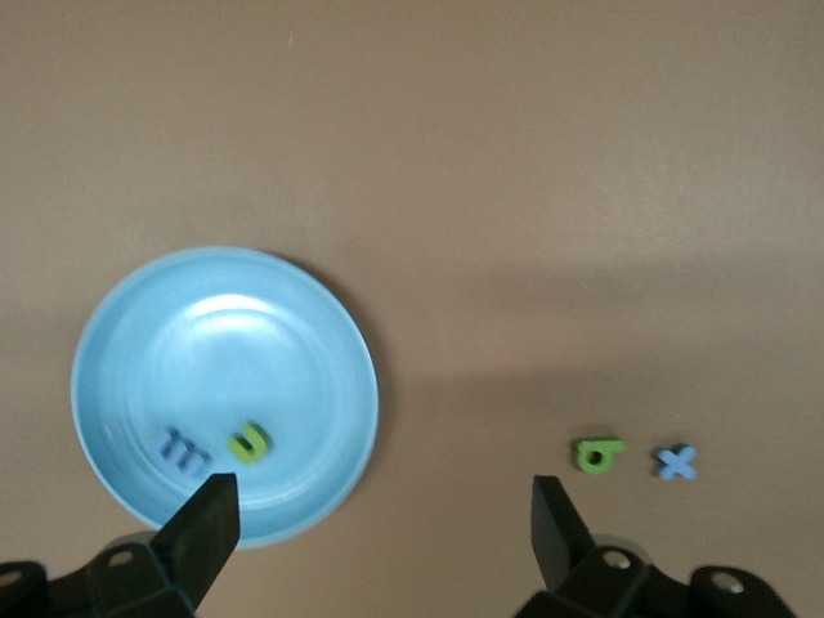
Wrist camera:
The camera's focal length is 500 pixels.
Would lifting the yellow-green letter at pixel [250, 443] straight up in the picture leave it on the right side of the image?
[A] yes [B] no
B
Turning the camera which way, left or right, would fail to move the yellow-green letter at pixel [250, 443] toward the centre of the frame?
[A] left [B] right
B
